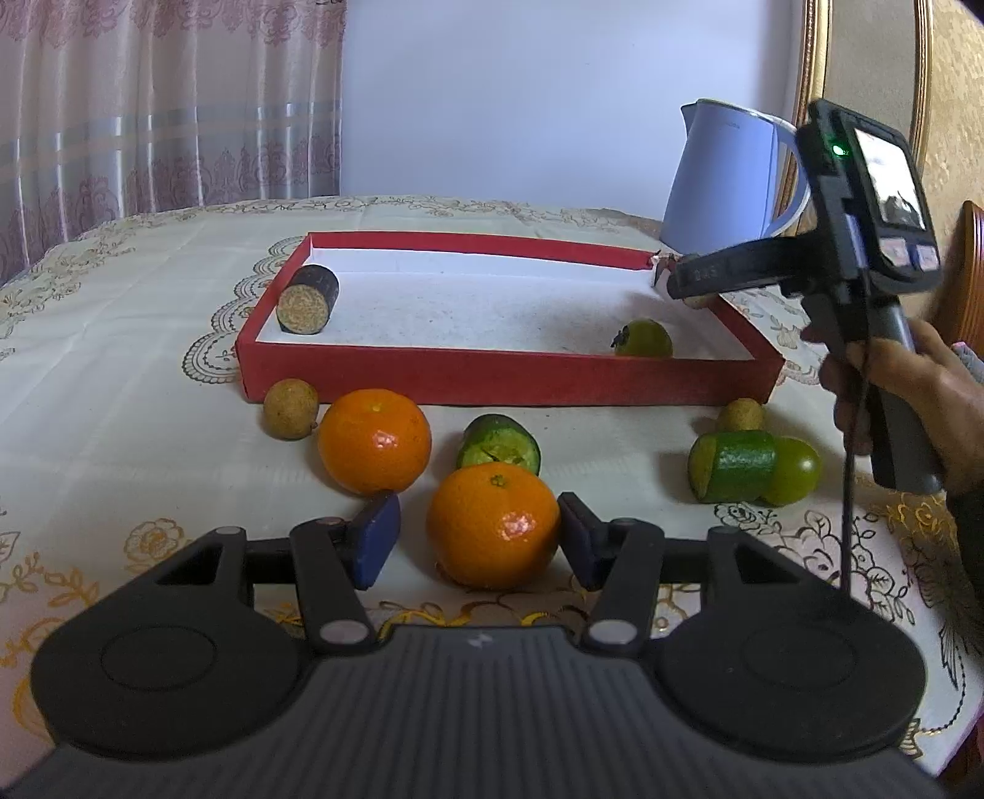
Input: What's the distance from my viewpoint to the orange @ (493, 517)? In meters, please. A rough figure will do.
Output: 0.12 m
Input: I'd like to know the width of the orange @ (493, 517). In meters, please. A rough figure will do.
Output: 0.04 m
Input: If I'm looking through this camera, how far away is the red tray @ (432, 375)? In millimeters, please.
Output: 210 mm
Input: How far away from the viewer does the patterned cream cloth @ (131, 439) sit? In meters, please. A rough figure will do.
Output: 0.17 m
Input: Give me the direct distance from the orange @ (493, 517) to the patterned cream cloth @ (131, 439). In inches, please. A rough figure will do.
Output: 7 in
